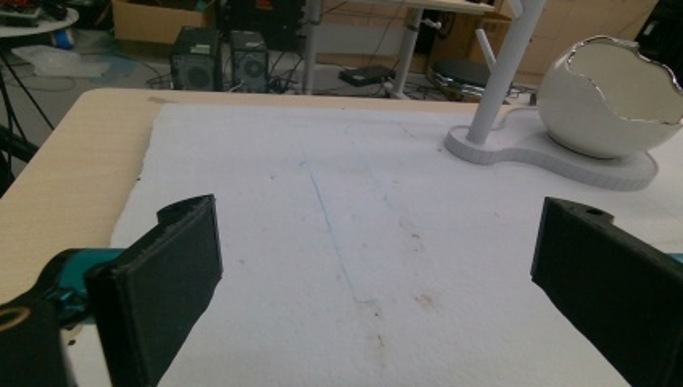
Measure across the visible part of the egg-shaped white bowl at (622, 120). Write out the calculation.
True span: about 12.9 cm
Opposite edges: (610, 37), (610, 157)
Span in the image = 157 - 37 = 120 px
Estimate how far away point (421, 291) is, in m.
0.210
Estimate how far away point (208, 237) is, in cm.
8.8
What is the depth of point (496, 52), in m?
2.051
